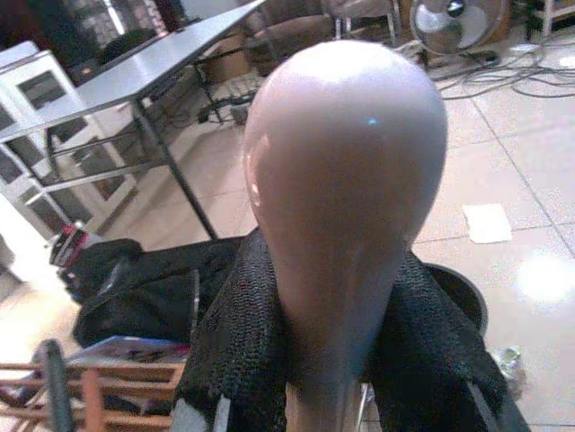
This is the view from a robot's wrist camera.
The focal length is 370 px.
Can you tell how far the upright broom handle @ (346,180) is from the camera, in inches? Just the number.
2.4

Taking depth into account, what's the distance between the surface at (541,362) and the upright broom handle @ (346,180), in inches? Just the number.
36.2

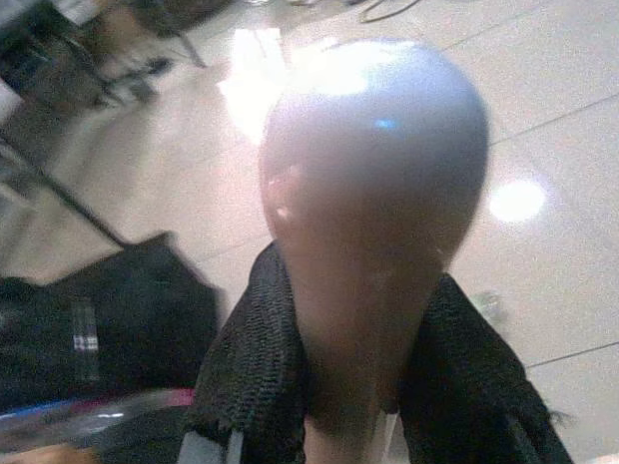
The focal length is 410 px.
Can you tell how far the surface at (406,418) is from the camera, in inches? Just the number.
2.9

Taking depth into account, what's the distance between the surface at (256,350) and the surface at (393,22), in inches? Just the number.
70.3

